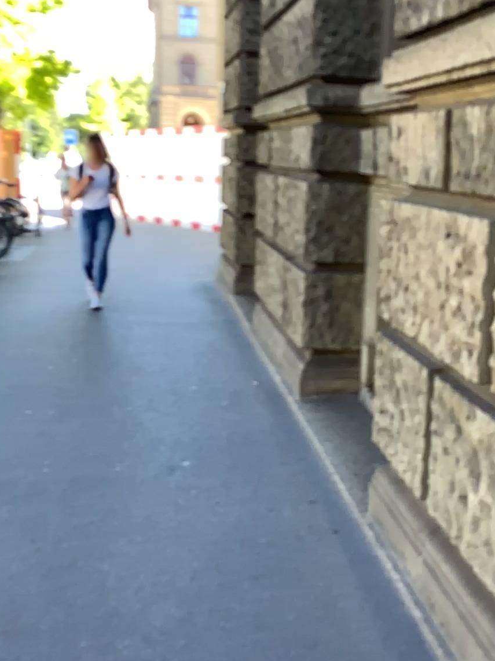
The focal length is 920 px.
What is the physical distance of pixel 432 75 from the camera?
2755mm

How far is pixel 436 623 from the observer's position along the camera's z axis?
271cm

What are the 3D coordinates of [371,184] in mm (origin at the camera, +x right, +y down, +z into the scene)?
(640, -754, 4712)

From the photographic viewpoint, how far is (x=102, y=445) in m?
4.60

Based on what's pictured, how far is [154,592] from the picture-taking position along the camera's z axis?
121 inches

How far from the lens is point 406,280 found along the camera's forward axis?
10.1ft

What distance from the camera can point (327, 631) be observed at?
9.26 feet

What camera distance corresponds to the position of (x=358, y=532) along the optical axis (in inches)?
139

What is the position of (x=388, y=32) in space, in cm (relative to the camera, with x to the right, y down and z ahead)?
(73, -155, 473)

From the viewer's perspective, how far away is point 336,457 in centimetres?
431

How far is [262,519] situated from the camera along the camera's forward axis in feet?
12.1
